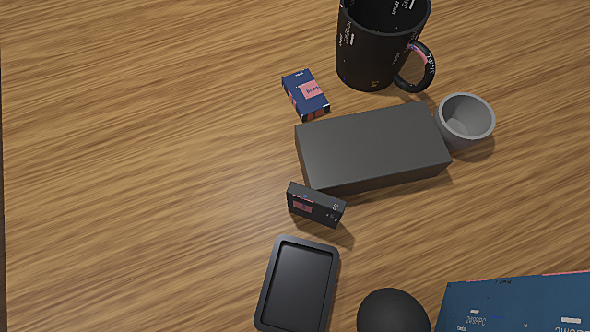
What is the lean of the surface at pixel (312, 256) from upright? about 90 deg
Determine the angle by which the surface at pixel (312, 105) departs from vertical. about 89 deg
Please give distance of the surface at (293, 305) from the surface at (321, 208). about 95 mm
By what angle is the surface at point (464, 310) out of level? about 90 deg
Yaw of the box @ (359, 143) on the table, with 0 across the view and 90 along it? about 12 deg
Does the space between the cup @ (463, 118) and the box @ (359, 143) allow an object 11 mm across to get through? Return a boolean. false
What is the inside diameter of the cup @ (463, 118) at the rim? about 50 mm
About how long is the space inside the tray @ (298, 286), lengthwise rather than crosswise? about 74 mm
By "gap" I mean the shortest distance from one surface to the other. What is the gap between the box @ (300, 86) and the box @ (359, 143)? about 25 mm
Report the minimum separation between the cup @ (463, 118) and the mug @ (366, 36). about 20 mm
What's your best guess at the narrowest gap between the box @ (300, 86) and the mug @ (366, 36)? about 33 mm
